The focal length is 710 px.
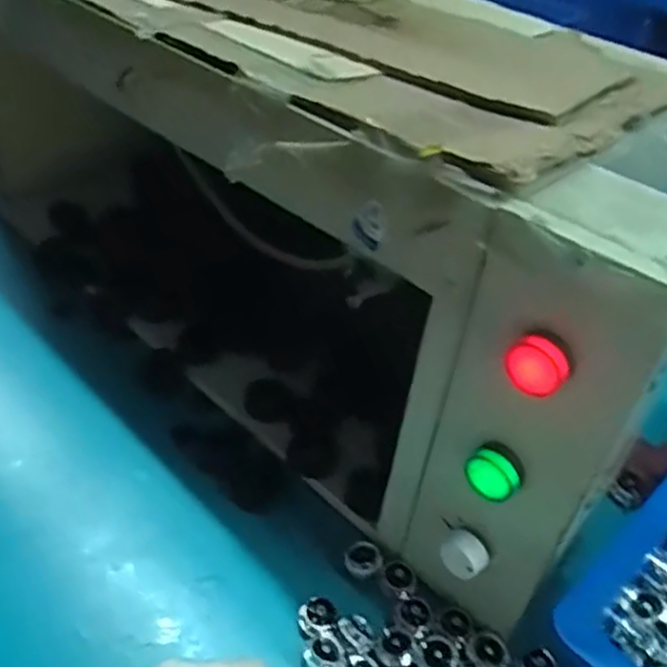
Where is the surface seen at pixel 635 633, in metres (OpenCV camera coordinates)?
(0.172, 0.171, 0.414)

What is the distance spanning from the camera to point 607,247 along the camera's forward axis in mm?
292

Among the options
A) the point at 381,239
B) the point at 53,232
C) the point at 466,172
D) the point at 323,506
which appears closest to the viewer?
the point at 466,172

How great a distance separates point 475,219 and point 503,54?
22.8cm

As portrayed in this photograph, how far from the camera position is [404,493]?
0.45m

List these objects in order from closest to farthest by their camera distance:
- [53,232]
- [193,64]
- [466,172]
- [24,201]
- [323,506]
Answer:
1. [466,172]
2. [193,64]
3. [323,506]
4. [53,232]
5. [24,201]

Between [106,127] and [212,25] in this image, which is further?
[106,127]

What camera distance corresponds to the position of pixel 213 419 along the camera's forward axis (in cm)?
57.6

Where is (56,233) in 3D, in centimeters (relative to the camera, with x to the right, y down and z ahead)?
(-28.3, -10.2, 72.2)

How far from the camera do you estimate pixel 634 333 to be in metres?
0.30

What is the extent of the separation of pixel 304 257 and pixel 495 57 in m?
0.21

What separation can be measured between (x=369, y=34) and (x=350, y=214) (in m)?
0.17

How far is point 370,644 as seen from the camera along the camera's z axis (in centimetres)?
43.1

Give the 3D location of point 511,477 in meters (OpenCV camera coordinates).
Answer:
(0.092, 0.075, 0.371)

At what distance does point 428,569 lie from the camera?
1.486 feet

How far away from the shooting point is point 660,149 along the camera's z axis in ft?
1.59

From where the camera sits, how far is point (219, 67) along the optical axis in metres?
0.41

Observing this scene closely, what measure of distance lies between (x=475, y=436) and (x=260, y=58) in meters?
0.26

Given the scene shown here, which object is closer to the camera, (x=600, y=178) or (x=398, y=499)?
(x=600, y=178)

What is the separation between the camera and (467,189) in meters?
0.32

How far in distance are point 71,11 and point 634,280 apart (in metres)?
0.45

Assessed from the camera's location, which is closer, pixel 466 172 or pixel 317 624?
pixel 466 172

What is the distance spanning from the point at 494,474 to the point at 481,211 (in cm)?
14.0
